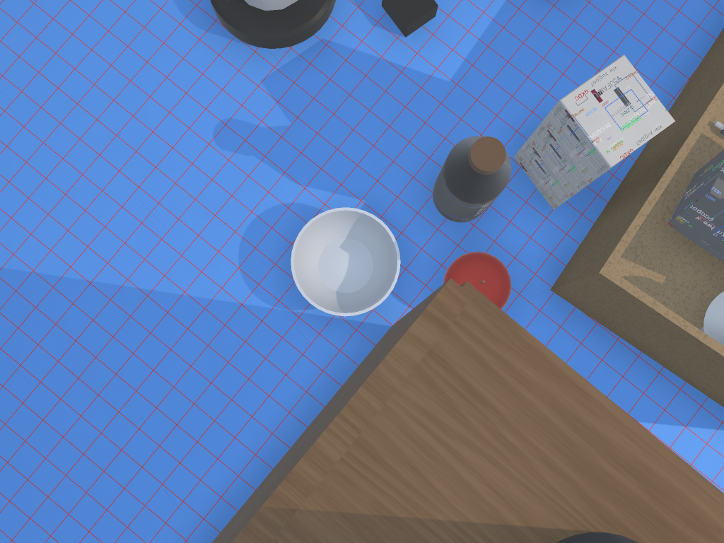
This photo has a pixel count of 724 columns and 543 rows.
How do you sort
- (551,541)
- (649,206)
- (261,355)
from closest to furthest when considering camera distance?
(551,541) < (649,206) < (261,355)

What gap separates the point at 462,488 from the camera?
0.351 meters

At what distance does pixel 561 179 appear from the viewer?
795 mm

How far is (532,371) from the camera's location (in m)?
0.357

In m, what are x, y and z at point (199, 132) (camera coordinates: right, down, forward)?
(-0.171, -0.145, 0.875)

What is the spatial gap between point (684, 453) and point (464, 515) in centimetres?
57.8

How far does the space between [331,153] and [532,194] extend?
8.46 inches

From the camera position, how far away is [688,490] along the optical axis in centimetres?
35.3

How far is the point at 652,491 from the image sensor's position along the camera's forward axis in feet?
1.156

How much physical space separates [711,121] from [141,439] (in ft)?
2.219

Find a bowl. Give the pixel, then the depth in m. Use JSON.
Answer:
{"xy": [345, 261], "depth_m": 0.858}

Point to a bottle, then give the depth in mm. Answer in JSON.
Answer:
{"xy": [471, 178], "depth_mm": 728}

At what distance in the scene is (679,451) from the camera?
2.780 ft

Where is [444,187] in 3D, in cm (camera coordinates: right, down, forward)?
(7.7, -7.9, 78.3)

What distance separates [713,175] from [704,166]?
0.059 m

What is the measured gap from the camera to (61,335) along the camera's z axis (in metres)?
0.850

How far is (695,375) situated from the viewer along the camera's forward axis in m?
0.804

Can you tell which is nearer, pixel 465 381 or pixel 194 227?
pixel 465 381

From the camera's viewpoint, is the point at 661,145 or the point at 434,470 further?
the point at 661,145
